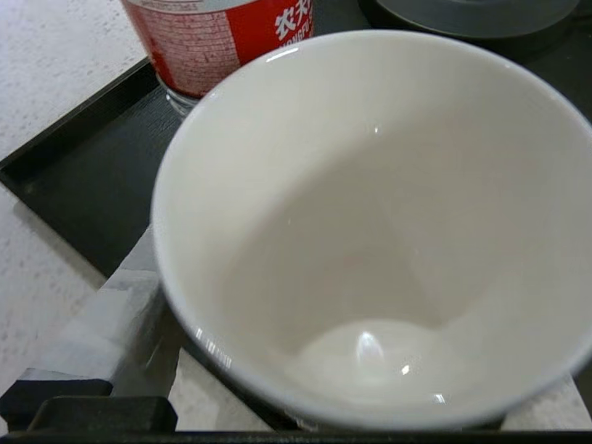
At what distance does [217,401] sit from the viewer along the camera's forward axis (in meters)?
0.166

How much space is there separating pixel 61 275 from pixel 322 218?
0.141 m

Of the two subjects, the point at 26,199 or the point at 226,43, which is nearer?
the point at 226,43

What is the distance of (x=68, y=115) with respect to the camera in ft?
0.784

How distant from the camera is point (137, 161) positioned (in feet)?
0.758

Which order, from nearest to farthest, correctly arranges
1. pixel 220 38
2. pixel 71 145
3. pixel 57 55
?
pixel 220 38
pixel 71 145
pixel 57 55

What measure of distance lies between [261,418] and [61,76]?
260mm

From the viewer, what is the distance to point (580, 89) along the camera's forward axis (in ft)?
0.737

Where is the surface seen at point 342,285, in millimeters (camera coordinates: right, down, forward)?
(19, 25, 157)

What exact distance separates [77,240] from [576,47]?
0.310 metres

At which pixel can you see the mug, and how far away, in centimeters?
(391, 234), 14.7 centimeters

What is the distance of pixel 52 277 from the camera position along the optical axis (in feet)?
0.675

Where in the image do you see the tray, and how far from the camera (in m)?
(82, 173), 0.231 m

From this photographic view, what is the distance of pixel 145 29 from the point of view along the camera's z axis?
13.2cm

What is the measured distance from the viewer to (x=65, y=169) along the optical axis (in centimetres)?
23.3

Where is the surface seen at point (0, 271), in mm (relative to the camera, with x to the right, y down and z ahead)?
(-146, 25, 211)

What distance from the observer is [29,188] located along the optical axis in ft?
0.748

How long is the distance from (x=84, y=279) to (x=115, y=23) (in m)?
0.211

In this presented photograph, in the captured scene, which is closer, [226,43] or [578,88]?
[226,43]
